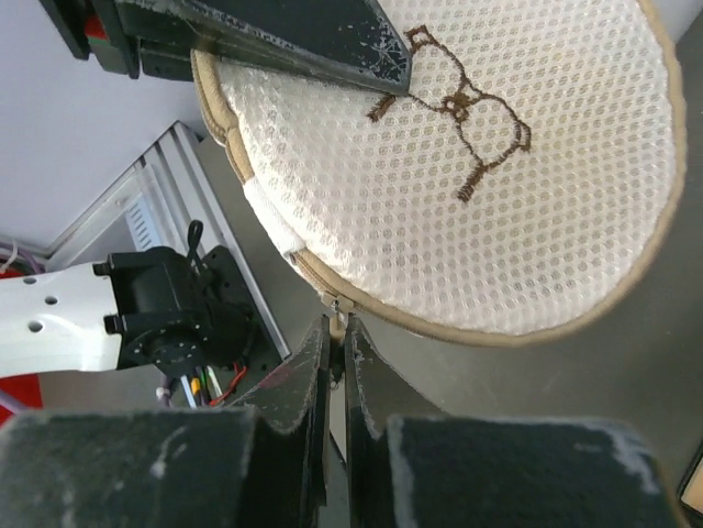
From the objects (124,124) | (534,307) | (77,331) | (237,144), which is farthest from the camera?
(124,124)

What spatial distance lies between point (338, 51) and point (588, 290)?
0.11 meters

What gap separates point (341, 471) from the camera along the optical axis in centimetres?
10.1

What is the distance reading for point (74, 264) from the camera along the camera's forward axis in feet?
1.94

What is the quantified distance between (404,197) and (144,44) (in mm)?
83

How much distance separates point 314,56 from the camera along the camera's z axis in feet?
0.38

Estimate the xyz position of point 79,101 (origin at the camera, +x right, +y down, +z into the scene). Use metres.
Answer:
(-0.314, -0.192, 0.492)

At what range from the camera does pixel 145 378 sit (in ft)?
1.58

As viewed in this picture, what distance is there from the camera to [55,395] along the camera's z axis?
541 millimetres

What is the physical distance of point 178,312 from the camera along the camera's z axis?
314 mm

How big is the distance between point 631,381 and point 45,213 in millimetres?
692

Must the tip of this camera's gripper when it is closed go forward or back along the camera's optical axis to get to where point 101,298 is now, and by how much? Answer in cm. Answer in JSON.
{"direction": "forward", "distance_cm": 14.6}

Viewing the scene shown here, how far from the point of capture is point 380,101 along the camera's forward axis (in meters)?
0.13

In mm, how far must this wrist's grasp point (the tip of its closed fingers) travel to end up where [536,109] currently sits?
103

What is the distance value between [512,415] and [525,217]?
21.7 cm

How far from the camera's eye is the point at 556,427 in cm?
3.4

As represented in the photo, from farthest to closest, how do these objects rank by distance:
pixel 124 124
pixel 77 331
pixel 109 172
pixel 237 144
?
pixel 109 172 > pixel 124 124 > pixel 77 331 > pixel 237 144

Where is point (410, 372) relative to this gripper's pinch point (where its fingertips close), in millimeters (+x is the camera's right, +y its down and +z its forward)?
(52, 66, 207)

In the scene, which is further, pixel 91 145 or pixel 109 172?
pixel 109 172

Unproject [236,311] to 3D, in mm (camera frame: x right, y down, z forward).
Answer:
(-110, 42, 411)

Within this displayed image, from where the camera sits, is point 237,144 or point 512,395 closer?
point 237,144

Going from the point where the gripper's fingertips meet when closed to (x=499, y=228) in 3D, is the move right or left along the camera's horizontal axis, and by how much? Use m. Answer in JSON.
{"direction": "right", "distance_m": 0.053}

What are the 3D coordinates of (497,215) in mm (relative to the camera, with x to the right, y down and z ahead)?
(49, -18, 144)

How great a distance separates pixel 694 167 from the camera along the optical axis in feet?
0.98

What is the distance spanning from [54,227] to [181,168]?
0.23 meters

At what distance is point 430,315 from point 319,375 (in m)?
0.05

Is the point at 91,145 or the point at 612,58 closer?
the point at 612,58
